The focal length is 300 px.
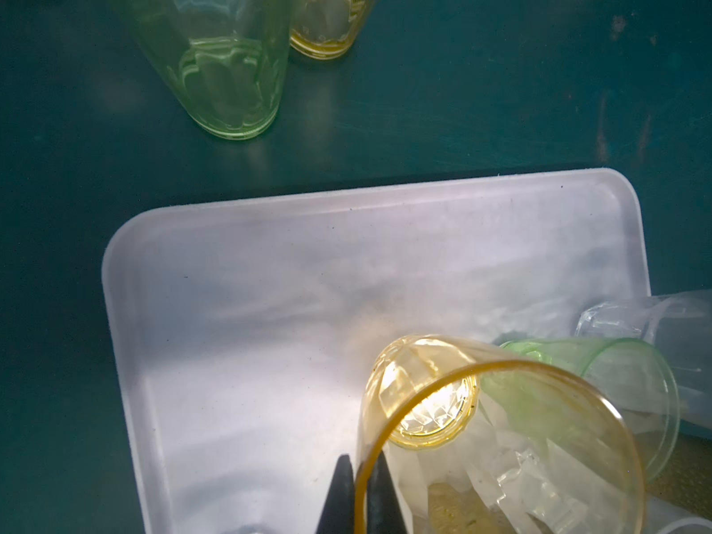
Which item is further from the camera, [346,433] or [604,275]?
[604,275]

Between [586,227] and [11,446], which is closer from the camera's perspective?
[11,446]

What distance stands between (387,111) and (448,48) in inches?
2.72

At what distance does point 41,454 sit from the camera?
0.495 feet

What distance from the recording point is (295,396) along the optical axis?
0.182 meters

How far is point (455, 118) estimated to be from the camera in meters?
0.230

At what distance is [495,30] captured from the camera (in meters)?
0.245

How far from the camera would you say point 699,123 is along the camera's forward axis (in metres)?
0.292

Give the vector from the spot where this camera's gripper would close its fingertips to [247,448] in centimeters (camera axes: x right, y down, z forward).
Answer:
(-6.4, 4.3, 8.3)

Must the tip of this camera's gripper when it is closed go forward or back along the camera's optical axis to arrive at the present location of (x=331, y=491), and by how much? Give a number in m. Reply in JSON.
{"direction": "back", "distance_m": 0.017}

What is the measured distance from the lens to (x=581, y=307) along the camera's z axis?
0.241 meters

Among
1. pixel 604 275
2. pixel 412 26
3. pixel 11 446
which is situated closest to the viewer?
pixel 11 446

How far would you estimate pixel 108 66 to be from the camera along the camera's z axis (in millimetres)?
178

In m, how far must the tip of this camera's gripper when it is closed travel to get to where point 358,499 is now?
0.014

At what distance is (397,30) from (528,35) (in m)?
0.112

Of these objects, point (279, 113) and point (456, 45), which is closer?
point (279, 113)

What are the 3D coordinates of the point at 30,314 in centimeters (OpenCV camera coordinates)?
(-17.3, 2.4, 15.7)

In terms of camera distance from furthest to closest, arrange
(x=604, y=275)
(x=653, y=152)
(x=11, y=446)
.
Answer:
(x=653, y=152)
(x=604, y=275)
(x=11, y=446)

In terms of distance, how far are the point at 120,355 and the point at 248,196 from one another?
109 mm

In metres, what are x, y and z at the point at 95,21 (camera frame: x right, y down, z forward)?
(-0.145, -0.128, 0.179)

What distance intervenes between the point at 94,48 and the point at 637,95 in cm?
40.4

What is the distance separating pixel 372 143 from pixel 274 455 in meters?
0.199

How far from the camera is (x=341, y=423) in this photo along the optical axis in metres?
0.187

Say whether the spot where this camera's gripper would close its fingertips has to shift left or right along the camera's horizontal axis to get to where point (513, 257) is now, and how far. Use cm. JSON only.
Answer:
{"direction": "right", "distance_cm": 12.1}

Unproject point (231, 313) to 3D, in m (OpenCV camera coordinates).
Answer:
(-0.075, 0.027, 0.177)

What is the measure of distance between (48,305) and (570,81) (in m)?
0.390

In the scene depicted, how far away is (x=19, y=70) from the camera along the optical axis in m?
0.168
